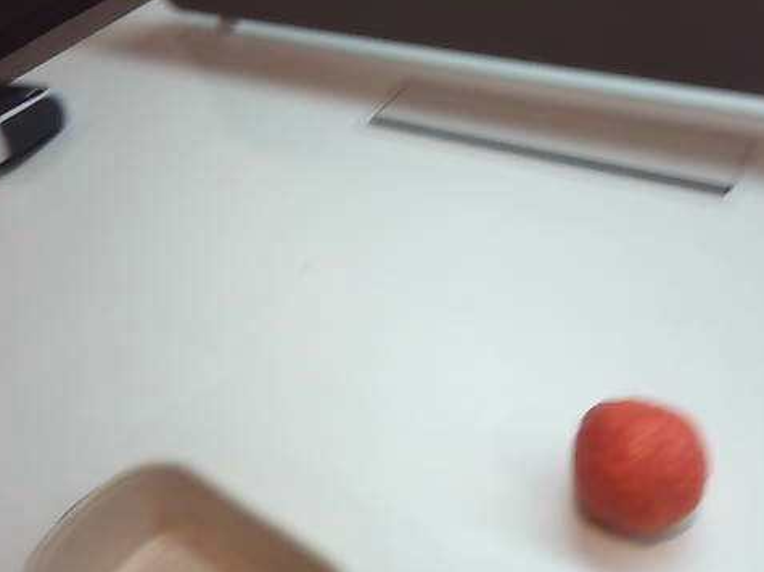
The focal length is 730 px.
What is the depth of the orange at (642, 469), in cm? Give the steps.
Real span ~ 7.1 cm
Opposite edges: (573, 469), (708, 469)
Span in the image = 708 - 573 = 135 px
Distance = focal length * real span / span in the image = 730 * 7.1 / 135 = 38.4 cm
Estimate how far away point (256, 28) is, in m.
1.004
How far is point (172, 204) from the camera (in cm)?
72.0
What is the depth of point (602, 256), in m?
0.597
